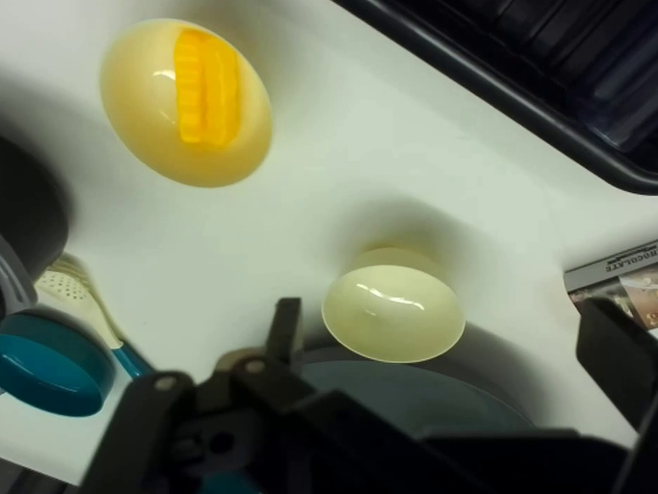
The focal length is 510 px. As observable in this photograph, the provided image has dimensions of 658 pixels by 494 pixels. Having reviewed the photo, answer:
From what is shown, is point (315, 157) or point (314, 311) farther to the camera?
point (314, 311)

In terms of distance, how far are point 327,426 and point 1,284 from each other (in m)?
0.26

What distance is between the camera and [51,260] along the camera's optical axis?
336 mm

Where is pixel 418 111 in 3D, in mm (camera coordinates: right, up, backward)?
(44, 66, -251)

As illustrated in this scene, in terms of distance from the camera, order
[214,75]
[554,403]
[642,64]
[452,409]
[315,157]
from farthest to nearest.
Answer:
[554,403], [452,409], [315,157], [214,75], [642,64]

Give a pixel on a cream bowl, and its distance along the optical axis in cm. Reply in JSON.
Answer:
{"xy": [134, 115], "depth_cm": 25.4}

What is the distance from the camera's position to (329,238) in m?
0.32

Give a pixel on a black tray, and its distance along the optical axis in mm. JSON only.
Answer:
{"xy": [505, 97], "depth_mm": 208}

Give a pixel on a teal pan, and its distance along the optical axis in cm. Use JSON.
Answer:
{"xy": [47, 363], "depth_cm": 47.2}

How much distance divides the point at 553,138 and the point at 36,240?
0.29 metres

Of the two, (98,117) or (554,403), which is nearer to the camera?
(98,117)

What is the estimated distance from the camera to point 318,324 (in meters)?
0.37

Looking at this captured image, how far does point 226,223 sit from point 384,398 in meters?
0.17

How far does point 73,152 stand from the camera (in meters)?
0.31

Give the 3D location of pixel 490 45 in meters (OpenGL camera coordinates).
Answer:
(0.068, 0.084, -0.213)

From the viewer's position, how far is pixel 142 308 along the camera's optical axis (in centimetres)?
39.9

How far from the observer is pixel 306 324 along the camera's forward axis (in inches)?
14.80

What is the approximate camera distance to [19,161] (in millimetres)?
302

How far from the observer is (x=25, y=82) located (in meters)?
0.28

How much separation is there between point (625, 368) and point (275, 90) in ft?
0.64
